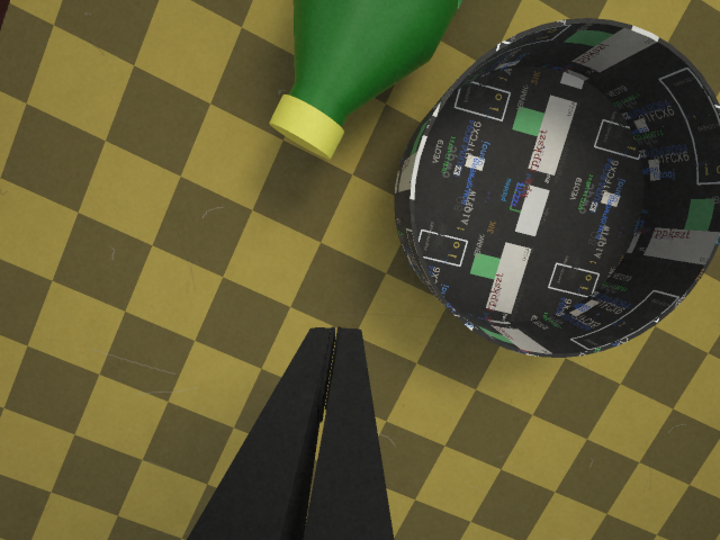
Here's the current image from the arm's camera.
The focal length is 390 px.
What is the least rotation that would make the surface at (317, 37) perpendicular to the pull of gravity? ~37°.
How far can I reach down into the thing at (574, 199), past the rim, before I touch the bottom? ~1.8 in.
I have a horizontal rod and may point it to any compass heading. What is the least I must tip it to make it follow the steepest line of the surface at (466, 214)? ~0°.
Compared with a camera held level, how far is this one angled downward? ~80°.
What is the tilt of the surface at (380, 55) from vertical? ~43°.
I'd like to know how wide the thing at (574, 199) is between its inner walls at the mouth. ~5.4 in.
